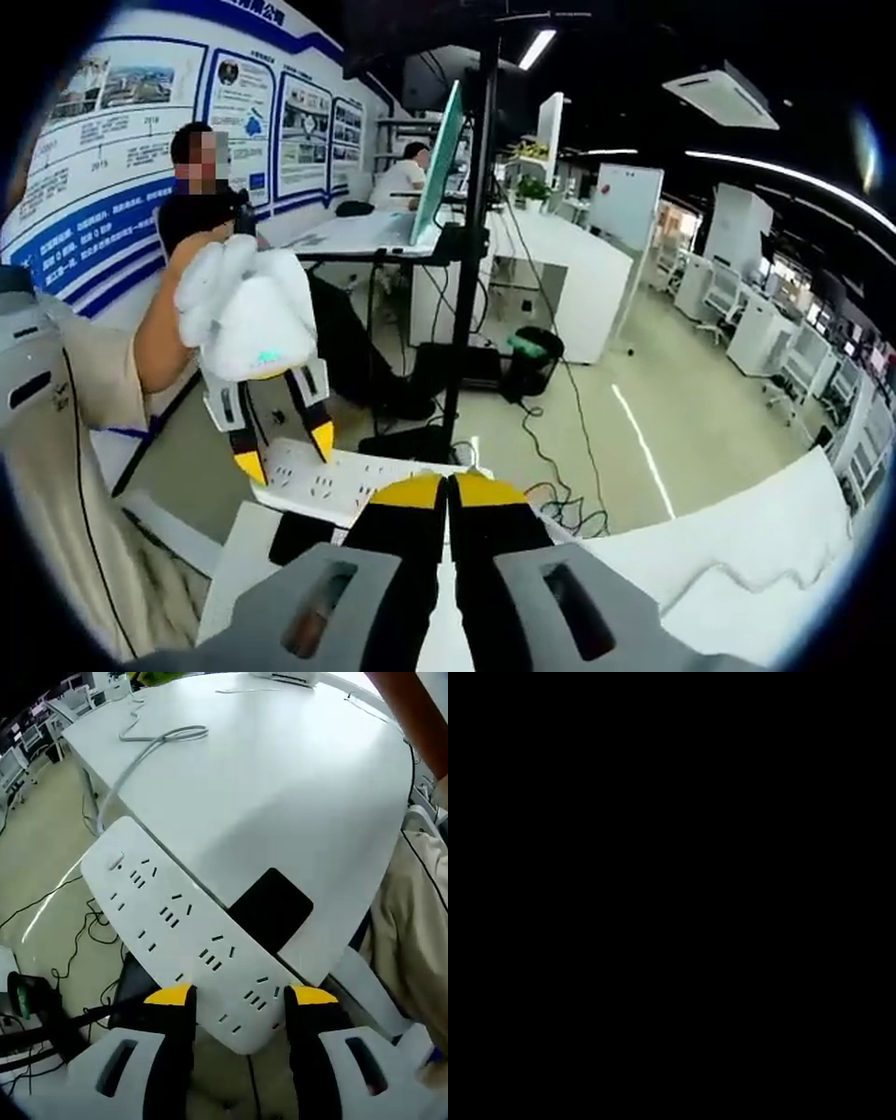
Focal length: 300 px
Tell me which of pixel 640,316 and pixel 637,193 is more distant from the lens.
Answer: pixel 640,316
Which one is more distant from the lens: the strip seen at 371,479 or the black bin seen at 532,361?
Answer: the black bin
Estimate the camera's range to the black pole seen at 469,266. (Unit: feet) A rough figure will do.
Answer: 2ft
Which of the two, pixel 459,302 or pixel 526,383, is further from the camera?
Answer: pixel 526,383
